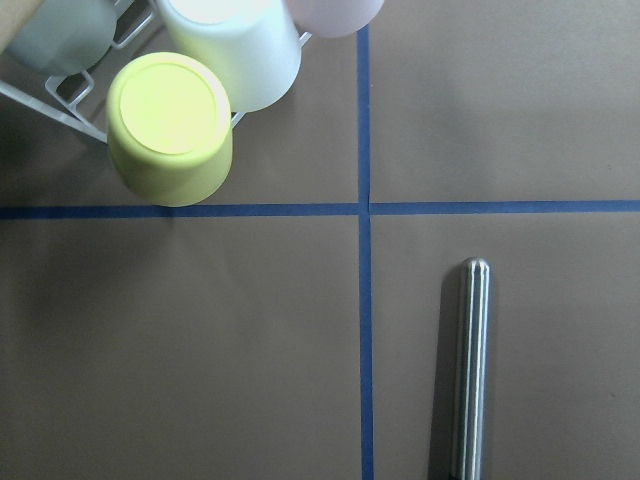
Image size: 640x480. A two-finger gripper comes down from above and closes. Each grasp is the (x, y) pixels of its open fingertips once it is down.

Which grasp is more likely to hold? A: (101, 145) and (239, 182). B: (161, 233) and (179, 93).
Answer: A

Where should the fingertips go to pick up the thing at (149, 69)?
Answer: [[127, 202], [230, 75]]

